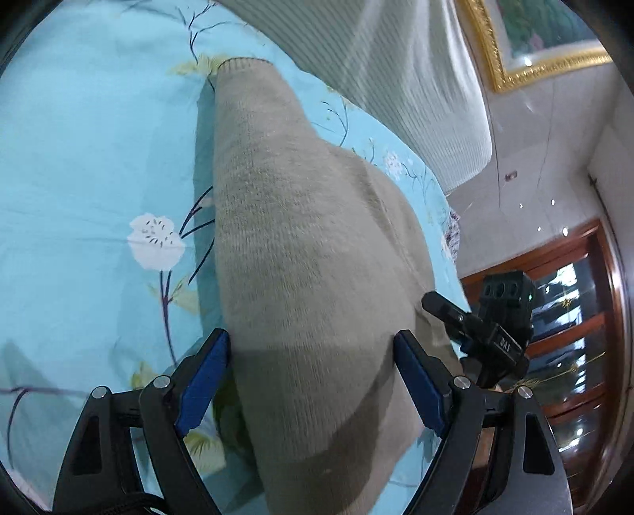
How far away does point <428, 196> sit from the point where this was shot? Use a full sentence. Point <428, 196> sits 598 millimeters from the camera.
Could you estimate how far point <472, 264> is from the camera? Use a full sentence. From the lens, point <472, 264> is about 1855 millimeters away.
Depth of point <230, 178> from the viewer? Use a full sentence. The distance from the camera to point <230, 178> is 126 millimeters.
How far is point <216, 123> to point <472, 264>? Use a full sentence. The real-world distance between point <216, 123> and point <472, 264> is approximately 2283 millimeters.
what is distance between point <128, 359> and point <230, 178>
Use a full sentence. The Euclidean distance from point <128, 359> to point <230, 178> measures 108 millimeters.
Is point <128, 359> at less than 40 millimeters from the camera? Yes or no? No.
